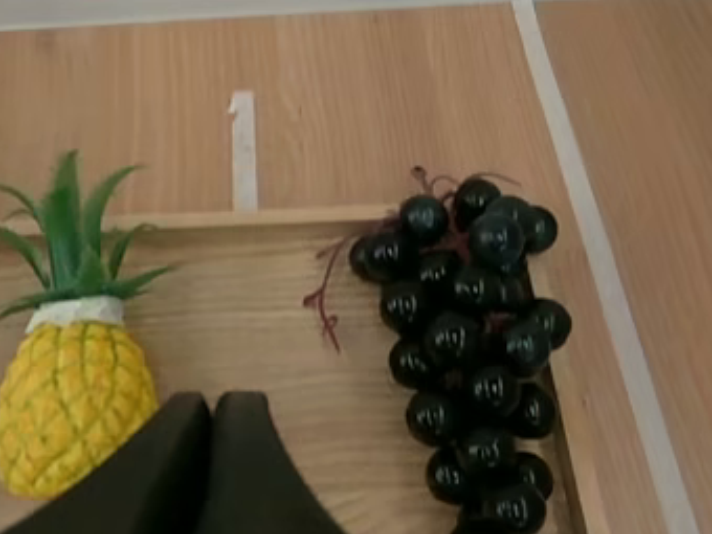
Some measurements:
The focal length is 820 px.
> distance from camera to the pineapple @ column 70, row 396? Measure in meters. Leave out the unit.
0.278
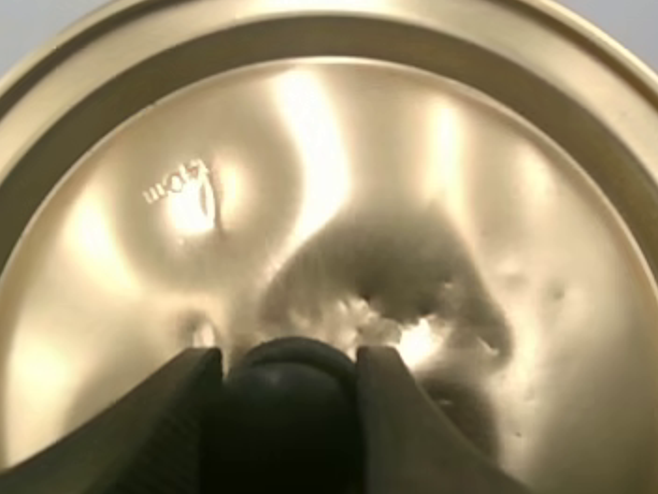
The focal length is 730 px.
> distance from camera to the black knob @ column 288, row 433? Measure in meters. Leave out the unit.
0.119
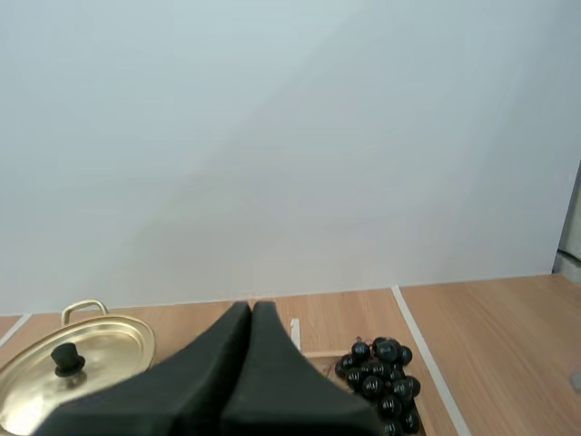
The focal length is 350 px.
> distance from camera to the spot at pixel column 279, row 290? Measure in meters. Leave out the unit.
0.577
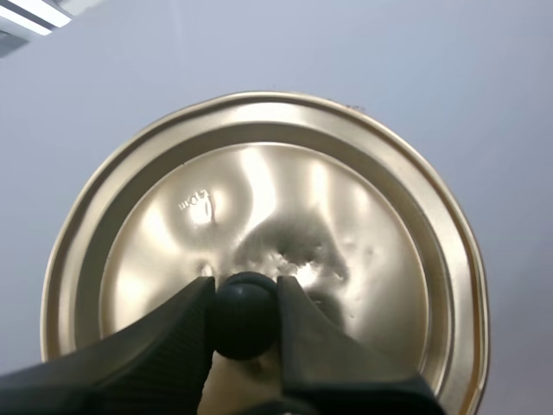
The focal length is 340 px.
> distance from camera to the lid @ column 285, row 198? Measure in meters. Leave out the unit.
0.149
